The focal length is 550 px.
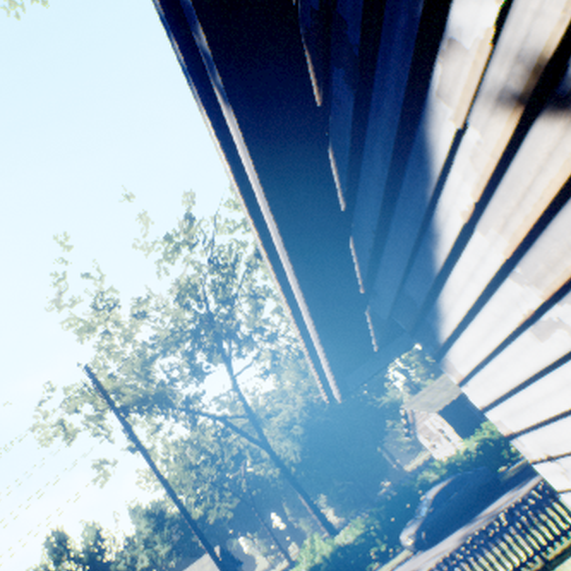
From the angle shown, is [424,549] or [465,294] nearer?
[465,294]

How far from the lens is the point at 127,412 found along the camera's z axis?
55.1 ft

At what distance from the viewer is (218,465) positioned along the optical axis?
33914 millimetres

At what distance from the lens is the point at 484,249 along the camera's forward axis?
2813 mm

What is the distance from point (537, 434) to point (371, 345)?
184 centimetres

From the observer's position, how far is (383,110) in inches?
111

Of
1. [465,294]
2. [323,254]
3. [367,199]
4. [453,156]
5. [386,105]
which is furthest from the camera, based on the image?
[323,254]

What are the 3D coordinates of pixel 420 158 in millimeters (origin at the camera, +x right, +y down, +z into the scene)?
(600, -560, 2795)

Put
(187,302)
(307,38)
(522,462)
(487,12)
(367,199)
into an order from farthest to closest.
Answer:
(187,302), (522,462), (367,199), (307,38), (487,12)

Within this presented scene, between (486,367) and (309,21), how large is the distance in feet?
7.17

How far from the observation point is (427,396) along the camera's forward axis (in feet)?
152

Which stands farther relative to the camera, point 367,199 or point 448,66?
point 367,199

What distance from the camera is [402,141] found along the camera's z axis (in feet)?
9.31

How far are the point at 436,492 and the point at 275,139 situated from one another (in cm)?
2383

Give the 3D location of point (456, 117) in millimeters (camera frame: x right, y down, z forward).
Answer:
(649, -636, 2426)

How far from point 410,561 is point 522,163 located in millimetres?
24141

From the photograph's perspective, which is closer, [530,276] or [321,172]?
[530,276]

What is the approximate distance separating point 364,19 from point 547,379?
196 centimetres

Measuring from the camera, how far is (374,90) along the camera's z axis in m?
2.77

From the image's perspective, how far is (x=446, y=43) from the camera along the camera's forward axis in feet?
7.35

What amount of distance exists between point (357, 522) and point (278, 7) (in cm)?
2892

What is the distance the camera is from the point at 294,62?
10.1 feet

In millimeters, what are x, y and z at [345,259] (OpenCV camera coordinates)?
(412, -161, 4228)
